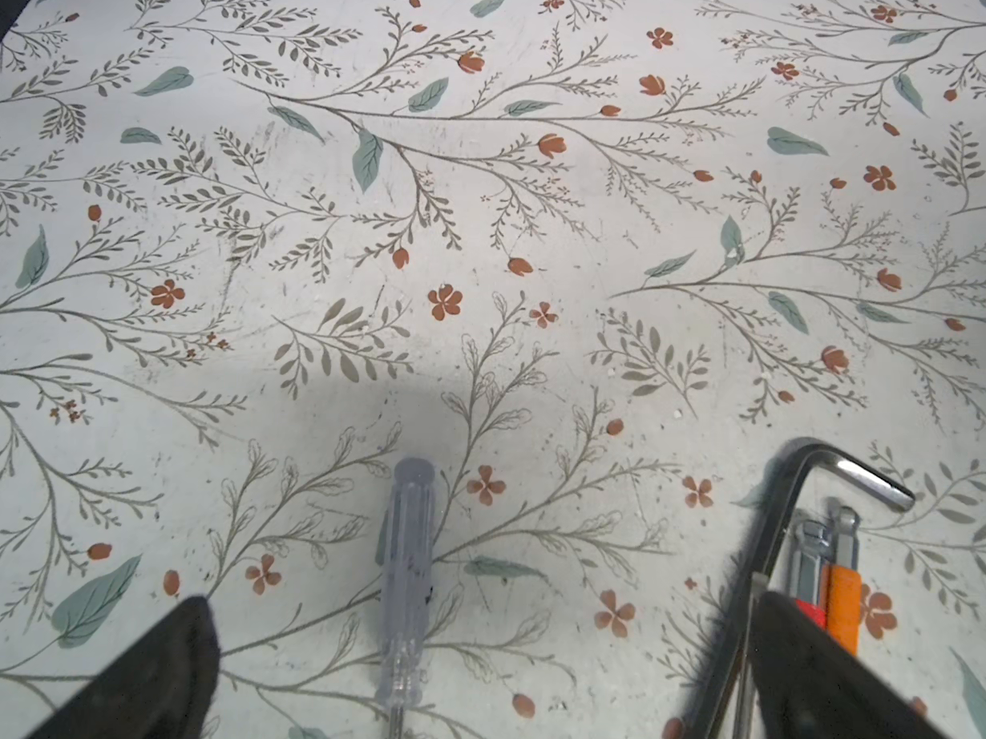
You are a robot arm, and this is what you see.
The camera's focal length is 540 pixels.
Estimate the distance from the camera to the screwdriver at 408,559. (Unit: centimetres)
18.8 cm

Left of the end effector or right of it, where's the screwdriver at 408,559?
left

